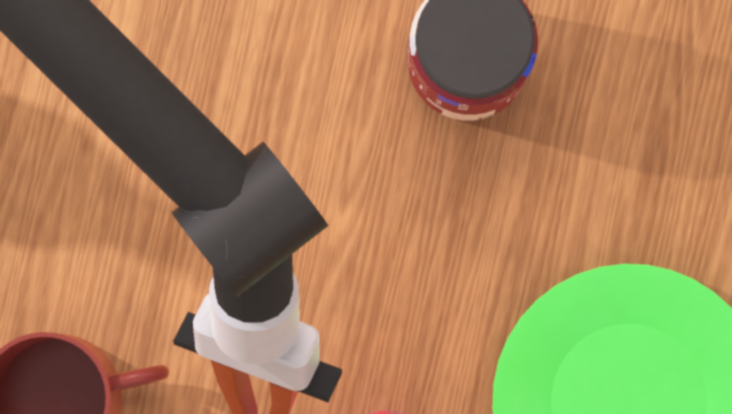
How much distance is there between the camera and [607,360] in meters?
1.797

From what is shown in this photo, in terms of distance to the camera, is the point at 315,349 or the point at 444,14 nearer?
the point at 315,349

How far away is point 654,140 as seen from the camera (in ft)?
5.939

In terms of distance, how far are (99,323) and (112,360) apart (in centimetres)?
2.6

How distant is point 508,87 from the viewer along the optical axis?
169.2 centimetres

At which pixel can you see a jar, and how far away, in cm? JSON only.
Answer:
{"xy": [471, 55], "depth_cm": 168.5}

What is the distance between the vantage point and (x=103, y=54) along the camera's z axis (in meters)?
1.280

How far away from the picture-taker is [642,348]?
179.7 centimetres

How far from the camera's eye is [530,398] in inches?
70.45

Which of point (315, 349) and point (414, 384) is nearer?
point (315, 349)

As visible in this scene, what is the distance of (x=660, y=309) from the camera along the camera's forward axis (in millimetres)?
1793

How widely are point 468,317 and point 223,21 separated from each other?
258mm

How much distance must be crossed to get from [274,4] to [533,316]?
0.893ft

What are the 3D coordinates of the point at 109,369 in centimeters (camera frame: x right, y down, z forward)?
(-16.7, 10.6, 175.7)

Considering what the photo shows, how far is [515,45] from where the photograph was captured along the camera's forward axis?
1.685 m

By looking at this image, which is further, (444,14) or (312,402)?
(312,402)

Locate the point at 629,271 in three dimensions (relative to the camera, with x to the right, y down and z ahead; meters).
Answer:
(0.175, 0.043, 1.789)

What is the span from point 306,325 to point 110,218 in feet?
1.357
